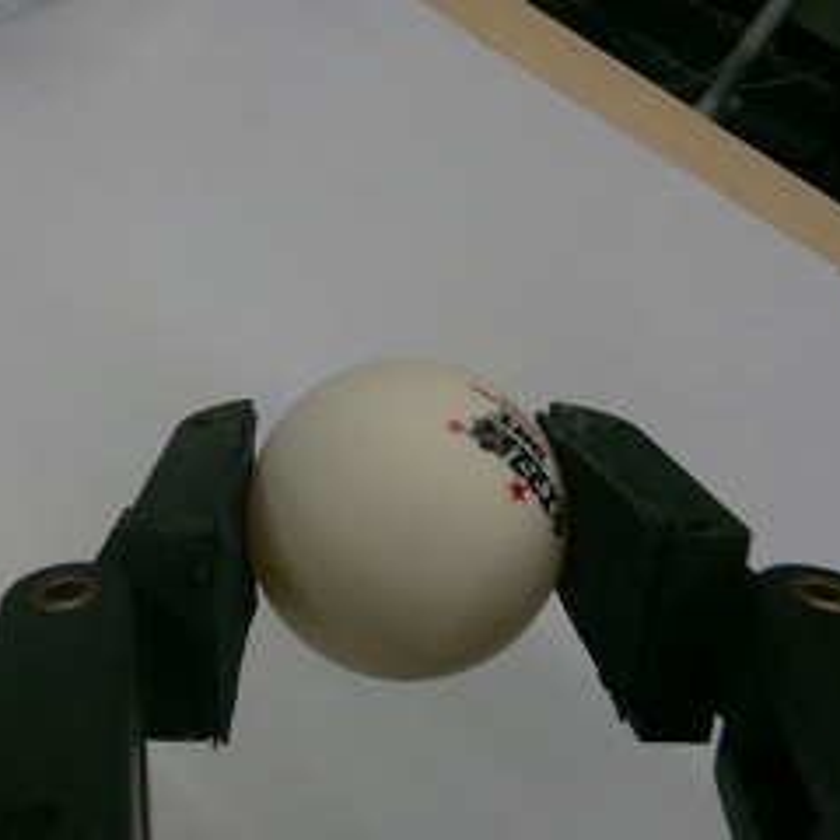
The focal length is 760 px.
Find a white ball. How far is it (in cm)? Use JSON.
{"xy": [404, 495], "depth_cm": 8.1}
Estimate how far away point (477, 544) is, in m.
0.080
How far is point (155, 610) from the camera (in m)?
0.074
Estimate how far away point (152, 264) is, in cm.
26.0
